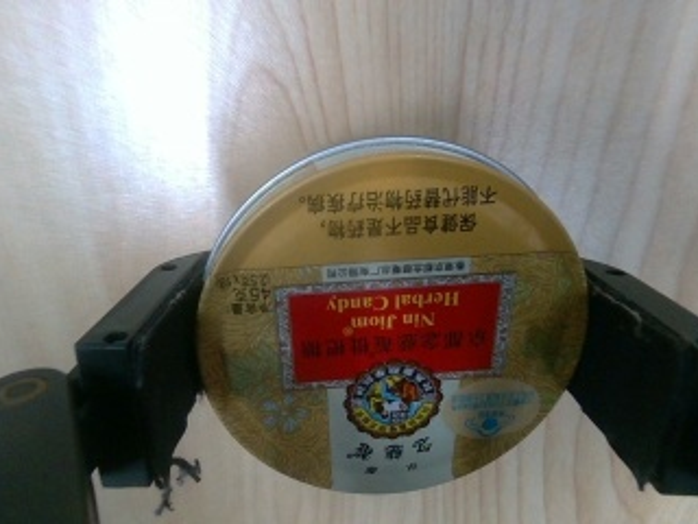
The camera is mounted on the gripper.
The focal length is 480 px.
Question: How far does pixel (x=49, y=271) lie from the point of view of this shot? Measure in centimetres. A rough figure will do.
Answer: 12

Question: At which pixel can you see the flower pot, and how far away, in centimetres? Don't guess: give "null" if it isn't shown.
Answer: null

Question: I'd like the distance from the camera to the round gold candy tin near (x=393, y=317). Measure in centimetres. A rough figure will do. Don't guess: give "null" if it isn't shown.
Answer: 8

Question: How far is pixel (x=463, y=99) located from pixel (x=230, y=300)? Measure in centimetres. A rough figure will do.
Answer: 7

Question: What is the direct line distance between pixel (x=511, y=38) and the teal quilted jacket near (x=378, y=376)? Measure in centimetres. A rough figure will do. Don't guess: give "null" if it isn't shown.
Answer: null

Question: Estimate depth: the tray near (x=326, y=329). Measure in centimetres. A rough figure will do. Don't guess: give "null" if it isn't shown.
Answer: null

